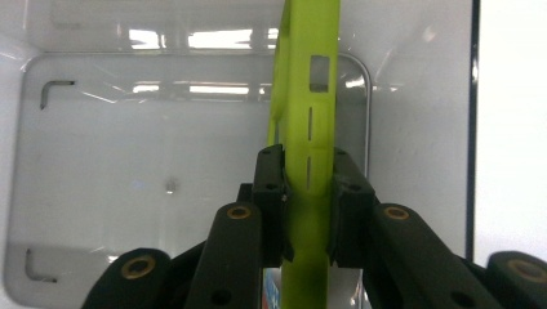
### Along the optical axis, what's the offset from the square cut-out near [319, 74] to the spot at pixel [479, 93]? Don't use digits.
Eight centimetres

### Give the depth of the spot at pixel [80, 137] relative to the camera. Don't use digits.
Eighteen centimetres

### Which of the two, the spot at pixel [505, 178] or the spot at pixel [327, 252], is further from the camera?
The spot at pixel [505, 178]

### Tell me the distance between the square cut-out near [319, 74] and the spot at pixel [103, 241]. Don't use digits.
Seventeen centimetres

### Tell me which of the spot at pixel [425, 21] and the spot at pixel [297, 193] is more distant from the lens.
The spot at pixel [425, 21]

